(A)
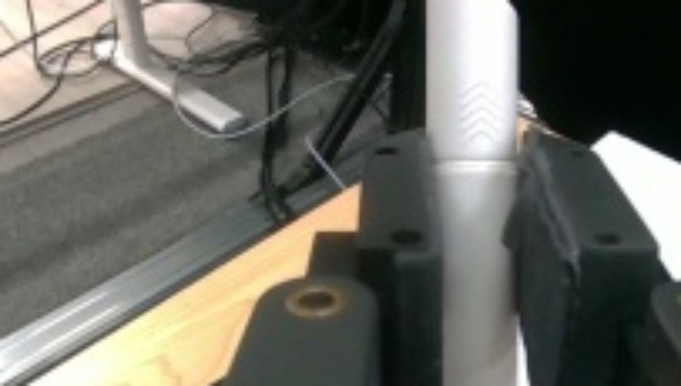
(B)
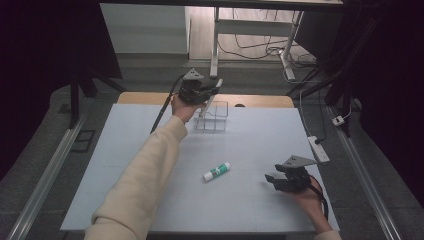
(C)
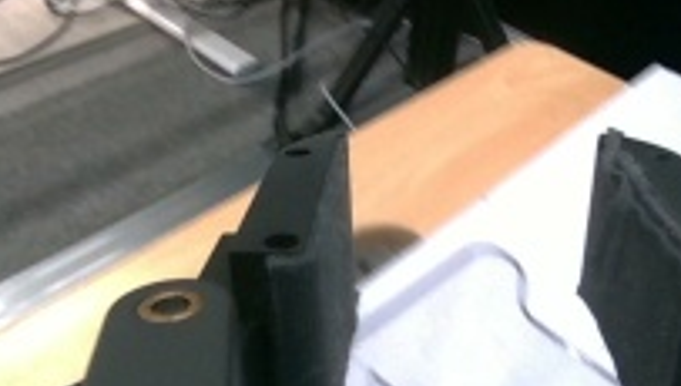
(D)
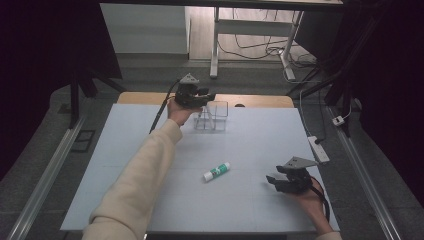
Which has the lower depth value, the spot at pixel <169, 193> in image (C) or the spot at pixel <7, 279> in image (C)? Between the spot at pixel <169, 193> in image (C) and the spot at pixel <7, 279> in image (C), the one that comes first in depth is the spot at pixel <7, 279> in image (C).
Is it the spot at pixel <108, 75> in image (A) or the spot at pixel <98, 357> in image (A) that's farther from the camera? Of the spot at pixel <108, 75> in image (A) and the spot at pixel <98, 357> in image (A), the camera is farther from the spot at pixel <108, 75> in image (A).
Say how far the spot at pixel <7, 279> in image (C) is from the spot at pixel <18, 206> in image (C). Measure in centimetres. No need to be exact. The segment joining the spot at pixel <7, 279> in image (C) and the spot at pixel <18, 206> in image (C) has a length of 17 cm.
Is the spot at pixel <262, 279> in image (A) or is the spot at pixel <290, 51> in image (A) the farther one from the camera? Between the spot at pixel <262, 279> in image (A) and the spot at pixel <290, 51> in image (A), the object deeper in the scene is the spot at pixel <290, 51> in image (A).
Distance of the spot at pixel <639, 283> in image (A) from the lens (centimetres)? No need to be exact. The distance from the camera to the spot at pixel <639, 283> in image (A) comes out to 8 cm.
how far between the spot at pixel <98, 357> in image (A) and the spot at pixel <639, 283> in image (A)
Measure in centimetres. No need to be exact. The direct distance between the spot at pixel <98, 357> in image (A) and the spot at pixel <639, 283> in image (A) works out to 33 cm.
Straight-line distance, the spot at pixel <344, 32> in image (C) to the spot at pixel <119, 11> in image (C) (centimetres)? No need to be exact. The spot at pixel <344, 32> in image (C) and the spot at pixel <119, 11> in image (C) are 53 cm apart.
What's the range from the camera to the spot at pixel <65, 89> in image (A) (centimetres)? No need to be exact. The range from the camera to the spot at pixel <65, 89> in image (A) is 181 cm.
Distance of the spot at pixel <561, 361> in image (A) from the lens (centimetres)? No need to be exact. The estimated depth of the spot at pixel <561, 361> in image (A) from the camera is 8 cm.
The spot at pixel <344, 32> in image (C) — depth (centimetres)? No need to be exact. The image puts the spot at pixel <344, 32> in image (C) at a depth of 185 cm.
